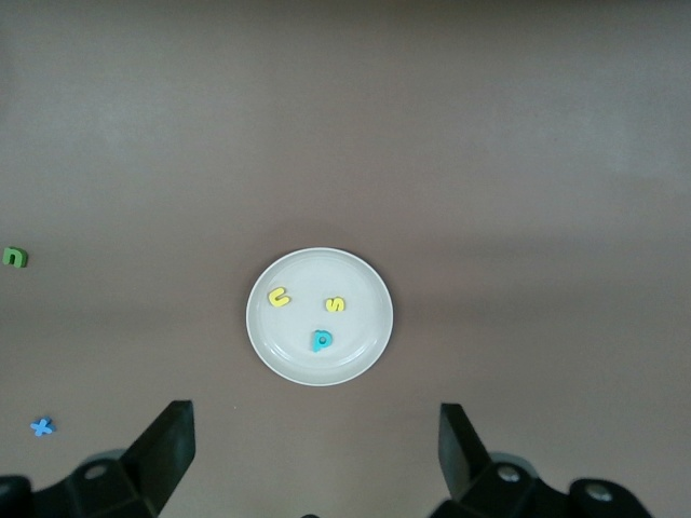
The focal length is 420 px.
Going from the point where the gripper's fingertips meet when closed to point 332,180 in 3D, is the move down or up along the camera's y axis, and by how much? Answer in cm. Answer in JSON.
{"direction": "up", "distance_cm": 16.5}

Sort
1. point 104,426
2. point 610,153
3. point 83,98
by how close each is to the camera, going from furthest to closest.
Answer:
point 104,426
point 610,153
point 83,98

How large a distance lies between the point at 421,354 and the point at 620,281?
0.997ft

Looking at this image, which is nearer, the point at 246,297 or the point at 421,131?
the point at 421,131

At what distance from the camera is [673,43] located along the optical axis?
53.5cm

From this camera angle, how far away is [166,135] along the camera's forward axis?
0.530 metres

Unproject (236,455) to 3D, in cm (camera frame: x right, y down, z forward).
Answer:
(-16.8, 29.6, 62.9)

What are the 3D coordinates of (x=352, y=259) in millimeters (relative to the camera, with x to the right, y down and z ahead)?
(6, -2, 555)

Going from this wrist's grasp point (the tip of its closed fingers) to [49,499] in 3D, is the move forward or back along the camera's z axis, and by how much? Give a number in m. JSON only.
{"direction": "back", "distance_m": 0.061}

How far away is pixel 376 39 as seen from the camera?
518 millimetres

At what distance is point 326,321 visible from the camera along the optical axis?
0.584m

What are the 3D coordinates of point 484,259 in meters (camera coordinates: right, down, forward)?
(0.189, -0.002, 0.581)

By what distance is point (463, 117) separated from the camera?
541mm

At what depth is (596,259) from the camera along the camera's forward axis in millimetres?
587

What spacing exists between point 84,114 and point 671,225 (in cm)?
80.0

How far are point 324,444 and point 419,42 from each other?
1.889ft

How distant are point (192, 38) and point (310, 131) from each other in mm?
180

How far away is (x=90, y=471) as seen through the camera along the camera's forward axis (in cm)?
10.5

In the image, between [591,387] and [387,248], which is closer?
[387,248]

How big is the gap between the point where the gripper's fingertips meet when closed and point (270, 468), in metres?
0.550

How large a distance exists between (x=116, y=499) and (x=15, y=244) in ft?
1.981

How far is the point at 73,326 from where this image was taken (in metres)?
0.578

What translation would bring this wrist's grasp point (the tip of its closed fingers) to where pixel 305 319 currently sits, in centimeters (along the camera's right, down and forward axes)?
(-4.9, 2.3, 41.9)

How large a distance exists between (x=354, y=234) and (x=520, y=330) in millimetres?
280

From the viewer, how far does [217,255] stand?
565 mm

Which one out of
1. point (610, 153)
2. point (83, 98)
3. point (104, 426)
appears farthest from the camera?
point (104, 426)
